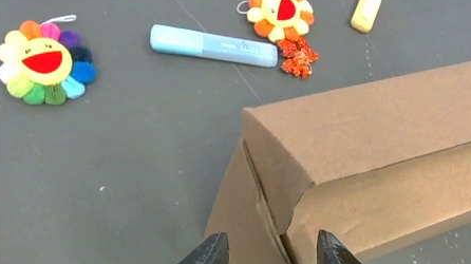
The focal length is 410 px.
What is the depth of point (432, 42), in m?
0.475
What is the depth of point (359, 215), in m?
0.173
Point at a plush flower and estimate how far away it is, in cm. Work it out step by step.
Location: (48, 68)
Edge pixels: (7, 88), (80, 40)
Size in the image = √((80 − 7)² + (88 − 40)²) = 87 px
Actual size ≈ 7.0 cm
Depth = focal length × actual size / size in the image = 410 × 7.0 / 87 = 33.0 cm
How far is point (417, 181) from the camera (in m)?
0.187
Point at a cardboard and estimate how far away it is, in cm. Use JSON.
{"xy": [391, 163], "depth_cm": 14.8}
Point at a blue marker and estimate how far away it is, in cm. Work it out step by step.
Location: (168, 40)
Edge pixels: (150, 36), (277, 58)
Size in the image = √((277 − 150)² + (58 − 36)²) = 129 px
Actual size ≈ 11.8 cm
Depth = focal length × actual size / size in the image = 410 × 11.8 / 129 = 37.5 cm
